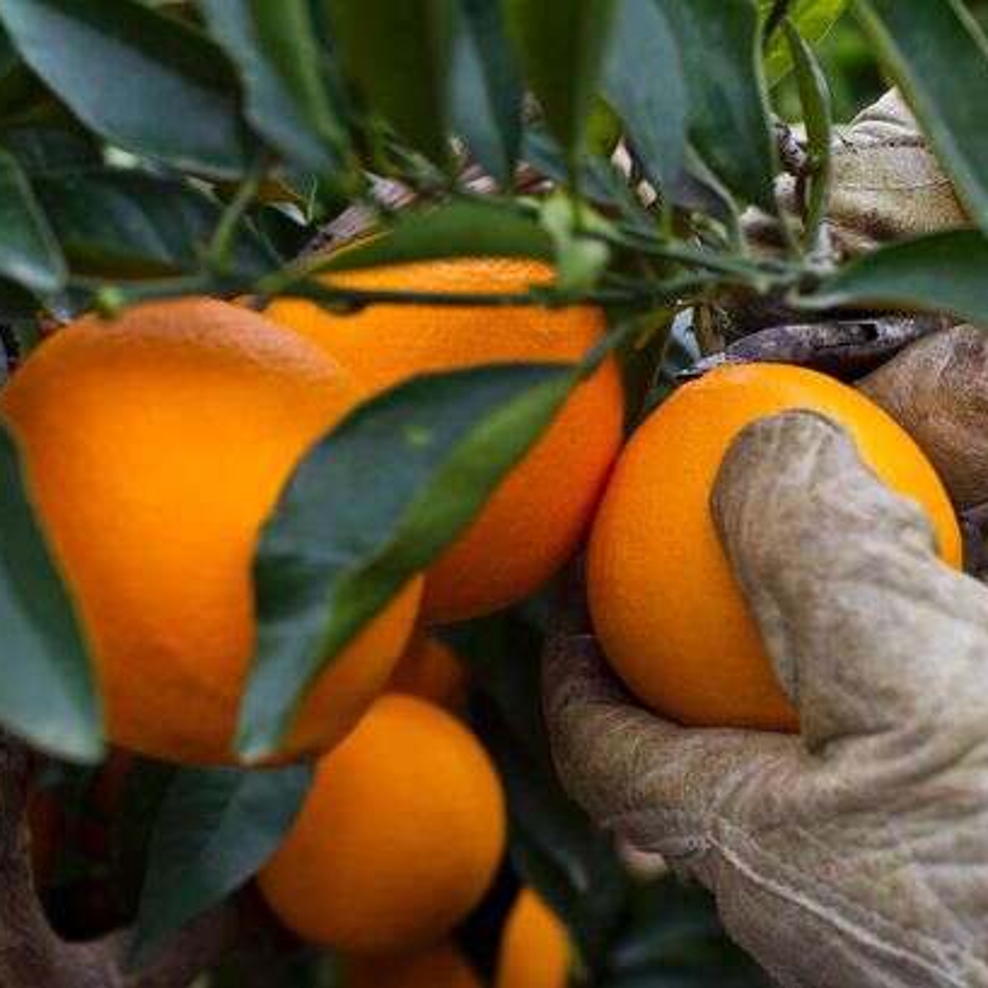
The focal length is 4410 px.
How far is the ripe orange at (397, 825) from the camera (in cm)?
98.9
